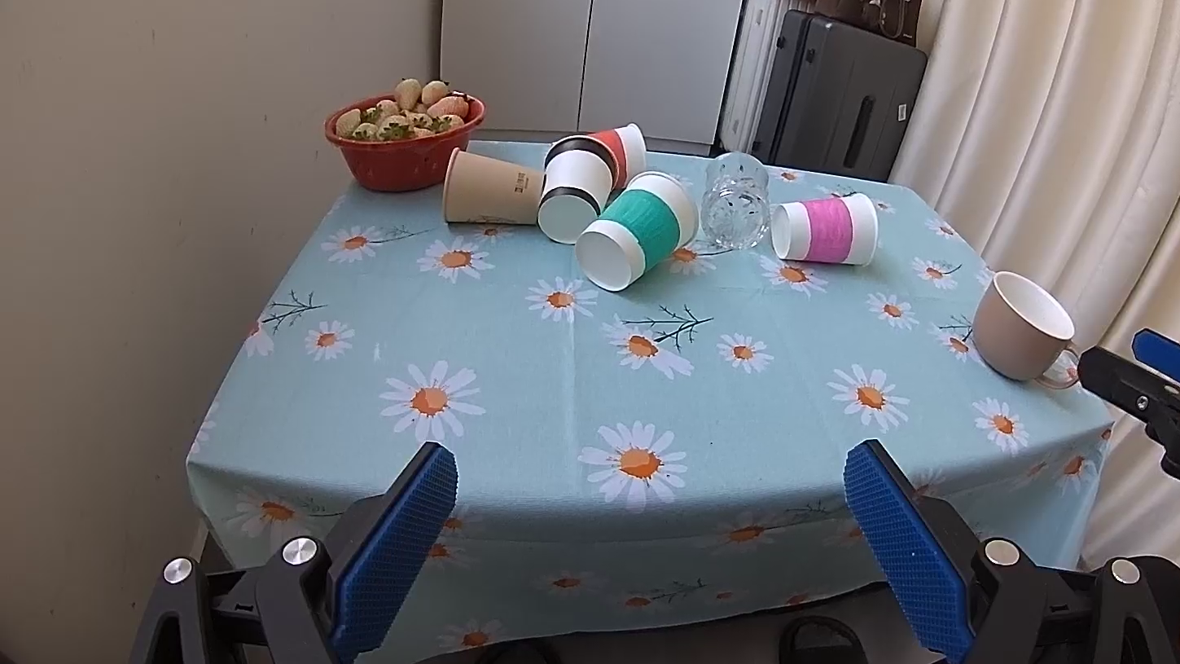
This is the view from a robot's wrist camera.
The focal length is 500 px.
Suppose the image is cut down the middle and the two halves trade places. Would the pink-banded cup at pixel 827,230 then sit in the left-hand half?

yes

Would denying that the pink-banded cup at pixel 827,230 is to the right of the tan paper cup at pixel 489,186 be a mistake?

yes

